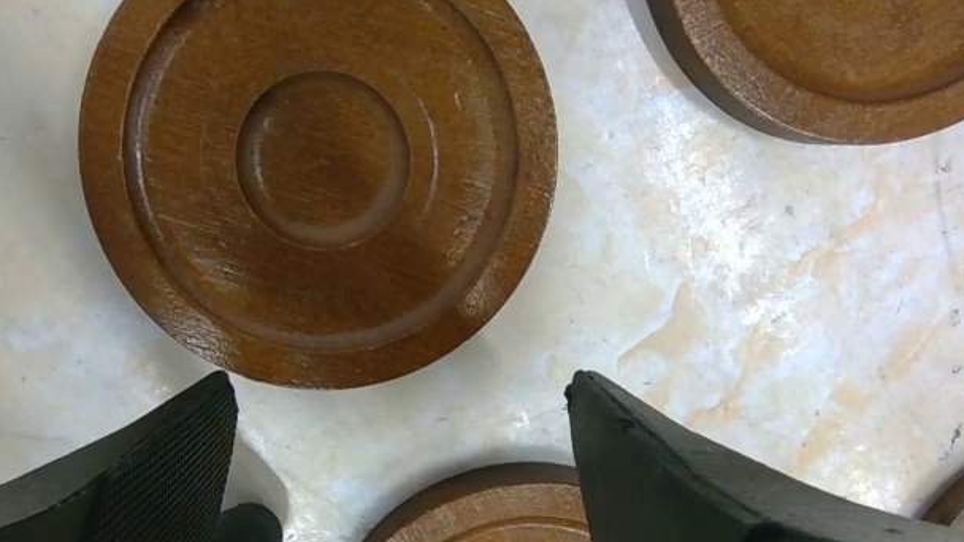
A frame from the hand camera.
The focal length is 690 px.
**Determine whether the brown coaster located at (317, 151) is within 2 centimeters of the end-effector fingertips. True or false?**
false

